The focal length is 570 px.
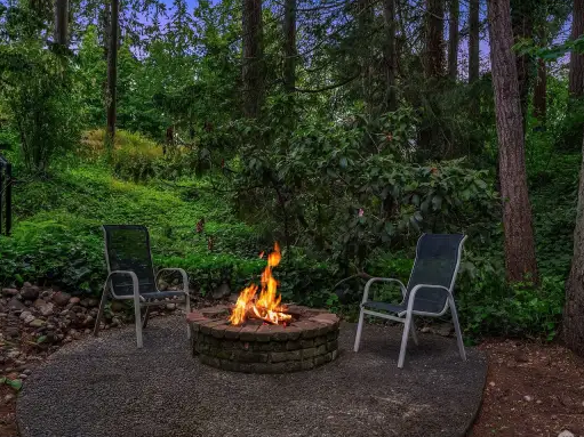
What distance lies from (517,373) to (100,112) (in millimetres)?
17903

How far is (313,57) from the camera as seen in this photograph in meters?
8.60

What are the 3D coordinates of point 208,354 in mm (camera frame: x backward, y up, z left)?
(-4199, -1011, 620)

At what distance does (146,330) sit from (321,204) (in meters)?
2.35

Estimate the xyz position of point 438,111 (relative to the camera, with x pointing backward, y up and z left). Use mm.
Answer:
(-8090, 1525, -2076)

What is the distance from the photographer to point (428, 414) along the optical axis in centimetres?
328

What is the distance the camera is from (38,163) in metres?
10.8

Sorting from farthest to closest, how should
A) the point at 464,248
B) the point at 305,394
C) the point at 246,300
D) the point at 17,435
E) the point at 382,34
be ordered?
the point at 382,34
the point at 464,248
the point at 246,300
the point at 305,394
the point at 17,435

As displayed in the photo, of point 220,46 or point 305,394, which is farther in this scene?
point 220,46

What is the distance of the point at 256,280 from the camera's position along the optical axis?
6.48m

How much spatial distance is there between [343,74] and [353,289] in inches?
143

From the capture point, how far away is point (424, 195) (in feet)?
17.3

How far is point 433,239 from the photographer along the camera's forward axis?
4.97 m

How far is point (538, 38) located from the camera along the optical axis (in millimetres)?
9206

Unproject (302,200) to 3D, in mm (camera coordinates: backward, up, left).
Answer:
(-6359, 205, -115)

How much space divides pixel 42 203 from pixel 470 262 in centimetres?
788

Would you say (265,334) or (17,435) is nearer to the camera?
(17,435)

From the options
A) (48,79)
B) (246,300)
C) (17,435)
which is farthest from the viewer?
(48,79)

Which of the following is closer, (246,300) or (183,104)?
(246,300)

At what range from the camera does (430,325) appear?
5553 mm

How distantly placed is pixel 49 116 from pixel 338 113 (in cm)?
539

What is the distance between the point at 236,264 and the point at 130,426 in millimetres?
3622

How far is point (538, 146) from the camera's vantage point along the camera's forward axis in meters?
11.6
